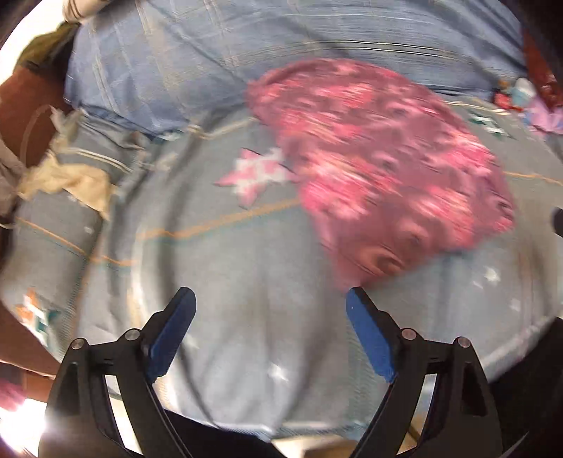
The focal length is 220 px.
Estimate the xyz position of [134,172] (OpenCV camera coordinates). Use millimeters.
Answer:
(-247, -105, 320)

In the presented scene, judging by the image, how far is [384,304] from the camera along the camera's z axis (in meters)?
0.121

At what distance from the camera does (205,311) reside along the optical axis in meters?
0.147

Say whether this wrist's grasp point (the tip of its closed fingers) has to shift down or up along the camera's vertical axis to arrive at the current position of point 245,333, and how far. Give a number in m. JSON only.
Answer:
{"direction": "down", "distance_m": 0.034}

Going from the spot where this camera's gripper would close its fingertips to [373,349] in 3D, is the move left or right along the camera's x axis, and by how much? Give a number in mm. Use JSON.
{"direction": "right", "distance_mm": 40}

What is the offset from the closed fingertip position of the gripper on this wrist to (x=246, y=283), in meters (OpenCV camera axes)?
(-0.018, 0.003, 0.021)

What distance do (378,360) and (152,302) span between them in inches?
6.35

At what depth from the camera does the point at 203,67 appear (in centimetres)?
30.3

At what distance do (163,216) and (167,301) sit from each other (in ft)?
0.283

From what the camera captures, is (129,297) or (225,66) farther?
(225,66)

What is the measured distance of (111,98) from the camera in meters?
0.311

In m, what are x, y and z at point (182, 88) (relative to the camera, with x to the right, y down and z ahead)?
(-0.173, -0.277, 0.326)

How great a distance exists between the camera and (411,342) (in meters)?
0.059

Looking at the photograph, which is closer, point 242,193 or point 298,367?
point 298,367

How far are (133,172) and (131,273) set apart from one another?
0.715 ft

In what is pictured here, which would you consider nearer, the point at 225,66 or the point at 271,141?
the point at 271,141

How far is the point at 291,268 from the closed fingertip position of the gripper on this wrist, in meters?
0.023

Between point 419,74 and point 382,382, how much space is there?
0.493 m

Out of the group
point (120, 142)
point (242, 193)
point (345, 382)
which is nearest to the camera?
point (345, 382)

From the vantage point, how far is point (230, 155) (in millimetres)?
233

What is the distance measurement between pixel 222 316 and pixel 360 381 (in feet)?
0.341

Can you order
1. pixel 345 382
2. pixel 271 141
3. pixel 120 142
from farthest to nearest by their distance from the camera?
pixel 120 142 → pixel 271 141 → pixel 345 382

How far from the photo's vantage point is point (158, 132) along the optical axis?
381mm

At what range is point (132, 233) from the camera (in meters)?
0.232

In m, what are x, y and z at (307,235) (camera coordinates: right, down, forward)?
(0.026, 0.003, 0.156)

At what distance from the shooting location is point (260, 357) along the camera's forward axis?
124mm
